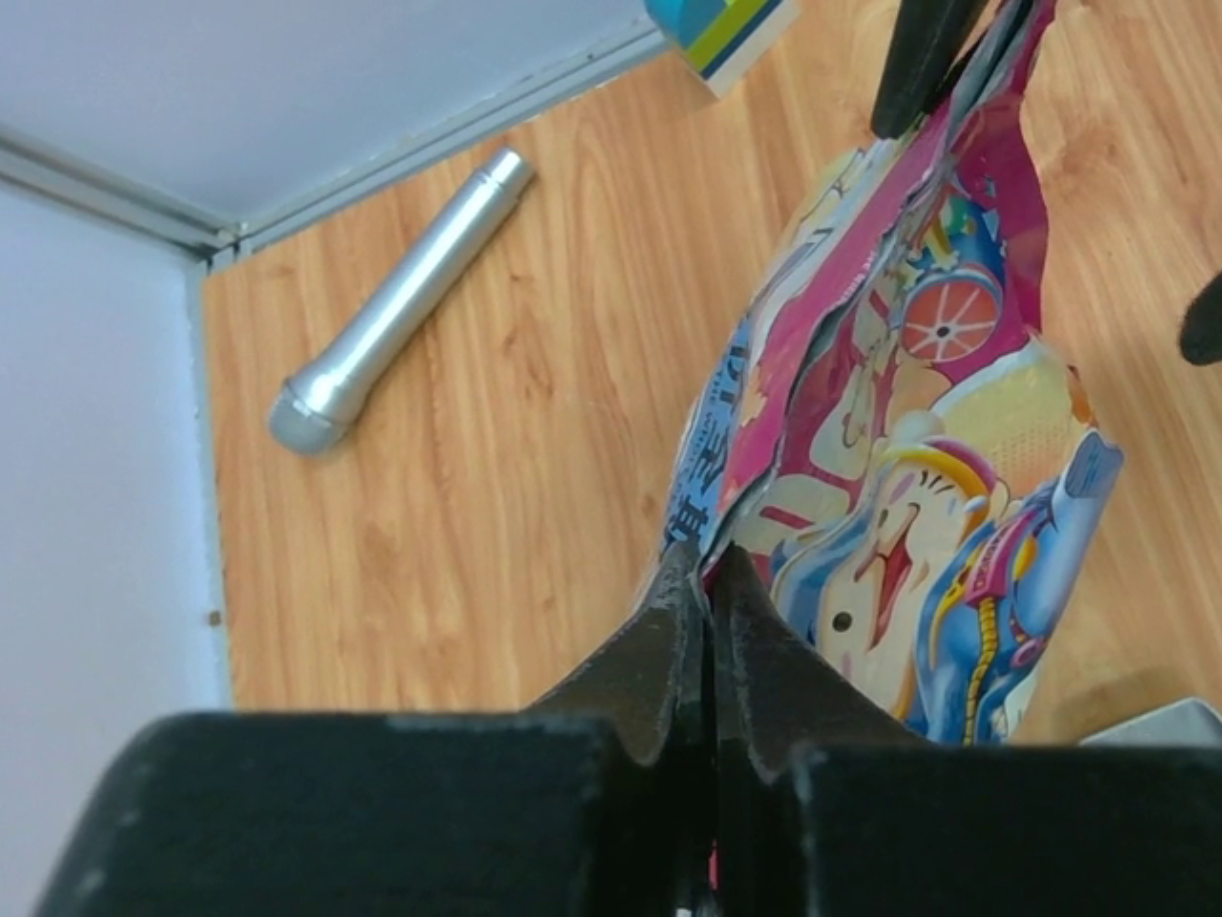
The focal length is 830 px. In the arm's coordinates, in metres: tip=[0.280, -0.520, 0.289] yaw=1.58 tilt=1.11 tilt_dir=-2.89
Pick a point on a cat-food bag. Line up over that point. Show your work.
Cat-food bag: at (896, 463)
Spot straight below the gripper: (948, 591)
Error right in the image ≈ 0.024 m (as if seen from straight overhead; perspective puts the point's pixel left of the landing spot)
Error up in the image ≈ 0.024 m
Image right, in the arm's axes = (cos(yaw), sin(yaw)) = (cos(1.58), sin(1.58)) = (-0.009, 1.000)
Image up, in the arm's axes = (-sin(yaw), cos(yaw)) = (-1.000, -0.009)
Move = error right * image right + error up * image up = 0.024 * (-0.009, 1.000) + 0.024 * (-1.000, -0.009) = (-0.024, 0.024) m
Target = tip + move = (0.280, -0.520) + (-0.024, 0.024) = (0.256, -0.496) m
Length of the move = sqrt((-0.024)^2 + 0.024^2) = 0.034 m
Lined up before moving (within 0.02 m)? 0.034 >= 0.02, so no
